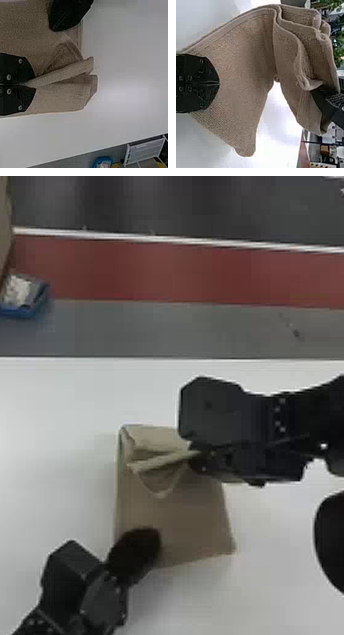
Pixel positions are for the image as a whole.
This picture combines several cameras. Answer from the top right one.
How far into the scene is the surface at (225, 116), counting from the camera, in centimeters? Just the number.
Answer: 21
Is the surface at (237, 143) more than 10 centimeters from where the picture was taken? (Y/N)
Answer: Y
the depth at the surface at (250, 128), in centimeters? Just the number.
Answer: 25
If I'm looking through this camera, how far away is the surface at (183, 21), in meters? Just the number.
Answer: 0.17
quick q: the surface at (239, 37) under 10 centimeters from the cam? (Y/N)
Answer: N
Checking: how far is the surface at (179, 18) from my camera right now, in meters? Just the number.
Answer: 0.16
